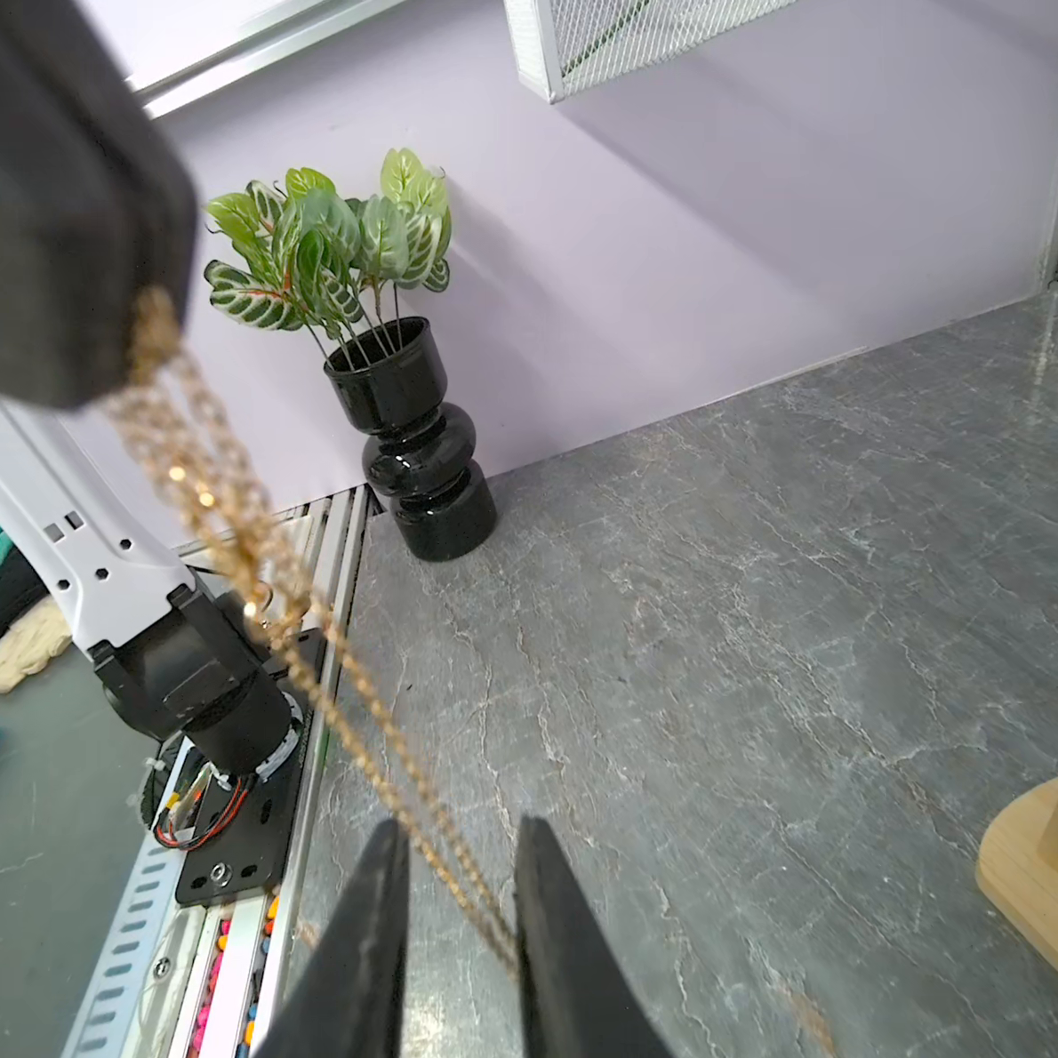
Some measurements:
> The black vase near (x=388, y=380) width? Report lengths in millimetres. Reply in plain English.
The physical width of the black vase near (x=388, y=380) comes out to 96 millimetres.
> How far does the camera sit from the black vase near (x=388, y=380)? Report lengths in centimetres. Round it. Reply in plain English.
The distance between the lens and the black vase near (x=388, y=380) is 45 centimetres.
